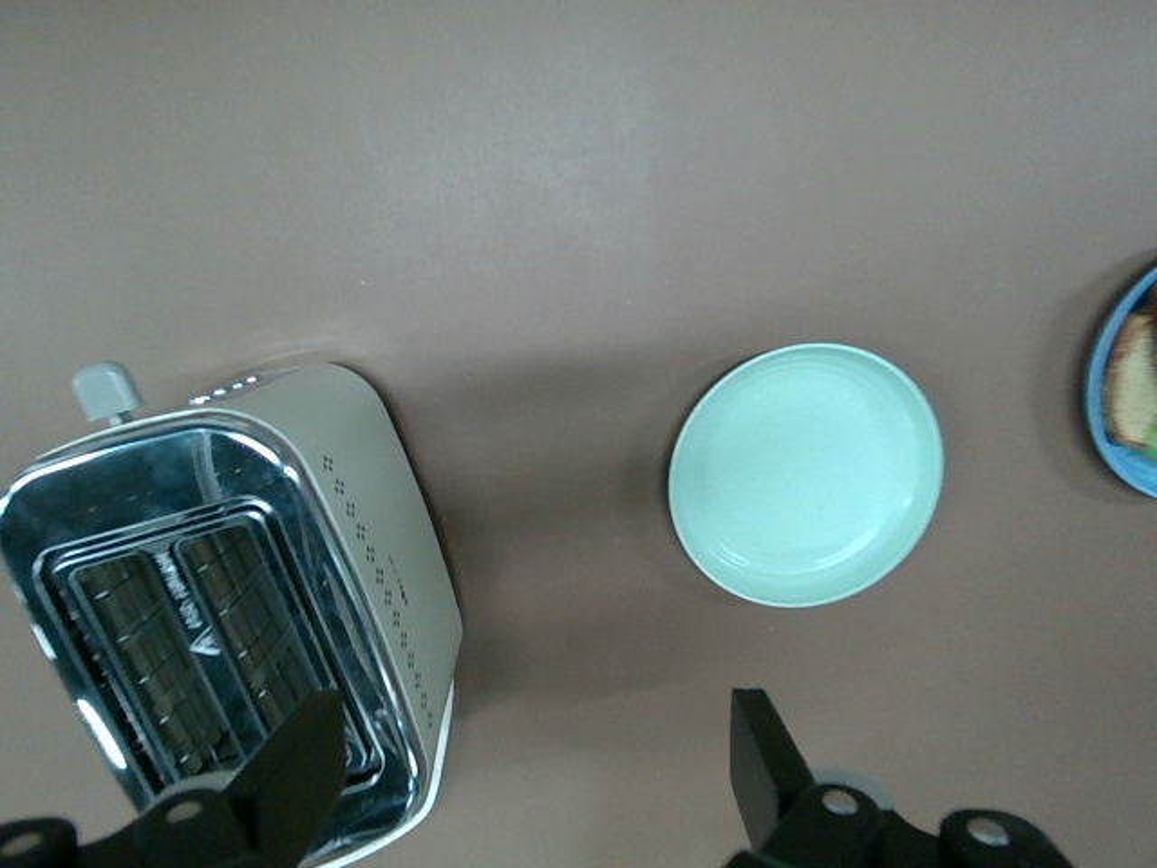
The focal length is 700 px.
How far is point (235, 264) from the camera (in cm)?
46.6
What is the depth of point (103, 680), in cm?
33.7
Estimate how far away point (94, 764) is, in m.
0.56
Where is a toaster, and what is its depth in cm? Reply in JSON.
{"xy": [163, 545], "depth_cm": 32.0}
